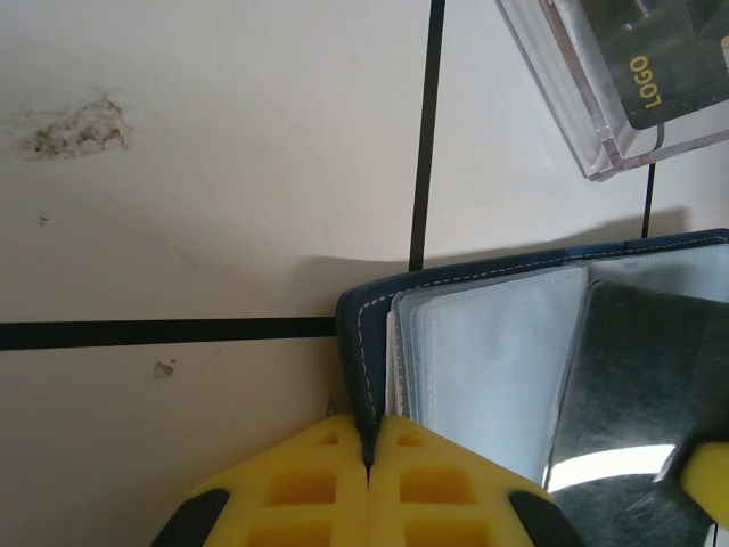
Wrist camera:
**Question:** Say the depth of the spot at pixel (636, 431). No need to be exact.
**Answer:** ~124 millimetres.

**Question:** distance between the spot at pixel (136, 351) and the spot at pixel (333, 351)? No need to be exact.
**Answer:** ~36 millimetres.

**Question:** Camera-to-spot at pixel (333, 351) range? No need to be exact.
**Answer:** ~92 millimetres.

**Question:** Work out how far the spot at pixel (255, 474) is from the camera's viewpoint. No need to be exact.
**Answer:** ~69 millimetres.

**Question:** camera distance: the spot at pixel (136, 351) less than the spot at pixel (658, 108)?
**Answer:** Yes.

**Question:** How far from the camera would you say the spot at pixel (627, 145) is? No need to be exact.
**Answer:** ~128 millimetres.

